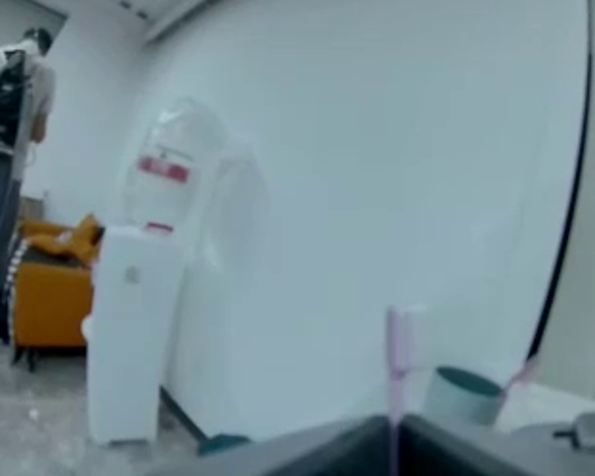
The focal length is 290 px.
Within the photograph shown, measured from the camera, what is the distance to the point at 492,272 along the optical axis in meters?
0.515

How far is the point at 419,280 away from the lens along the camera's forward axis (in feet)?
2.052

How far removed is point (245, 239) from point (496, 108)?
0.905 m

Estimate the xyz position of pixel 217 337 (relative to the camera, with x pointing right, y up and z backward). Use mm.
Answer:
(-322, -373, -1106)

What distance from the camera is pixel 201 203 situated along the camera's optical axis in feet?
4.341

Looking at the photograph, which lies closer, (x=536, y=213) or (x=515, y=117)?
(x=536, y=213)

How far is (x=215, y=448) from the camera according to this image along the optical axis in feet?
2.816

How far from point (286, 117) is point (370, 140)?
42.0cm

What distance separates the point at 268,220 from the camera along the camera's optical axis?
102.7cm

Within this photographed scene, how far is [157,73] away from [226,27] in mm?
1174

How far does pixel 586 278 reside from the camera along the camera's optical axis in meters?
0.468

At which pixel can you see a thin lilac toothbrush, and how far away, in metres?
(398,356), 0.093 metres

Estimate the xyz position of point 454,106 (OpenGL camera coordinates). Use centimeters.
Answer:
(39.3, 36.9, -66.3)

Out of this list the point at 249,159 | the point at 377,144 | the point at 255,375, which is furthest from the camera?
the point at 249,159

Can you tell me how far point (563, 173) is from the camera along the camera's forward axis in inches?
17.67

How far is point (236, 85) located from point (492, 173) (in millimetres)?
1328

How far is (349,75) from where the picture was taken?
0.945 m

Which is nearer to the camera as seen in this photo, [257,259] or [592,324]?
[592,324]
